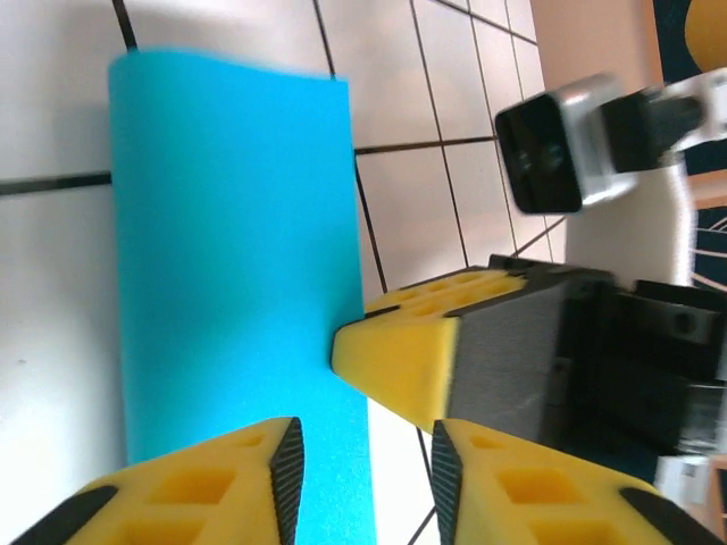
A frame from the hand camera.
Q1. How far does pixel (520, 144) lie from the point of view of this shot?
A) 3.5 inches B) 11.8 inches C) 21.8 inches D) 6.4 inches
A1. D

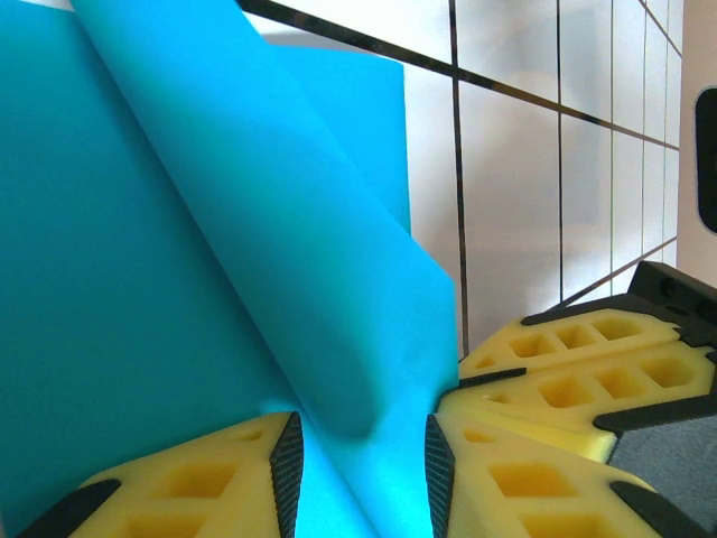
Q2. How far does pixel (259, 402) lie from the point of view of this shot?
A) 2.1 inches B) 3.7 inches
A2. B

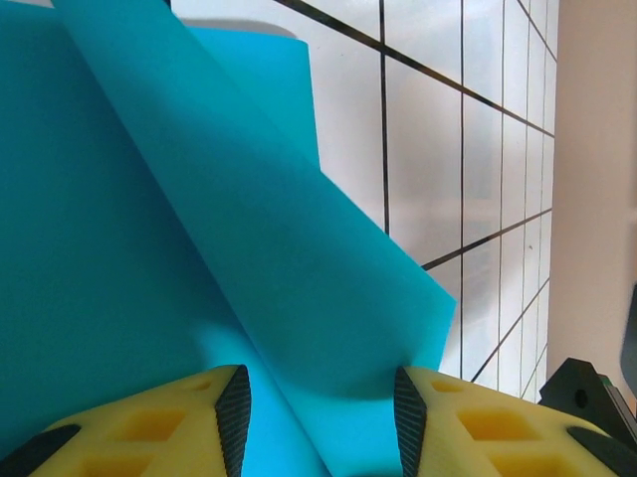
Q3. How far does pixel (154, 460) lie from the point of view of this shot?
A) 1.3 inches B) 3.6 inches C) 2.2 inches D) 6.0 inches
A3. C

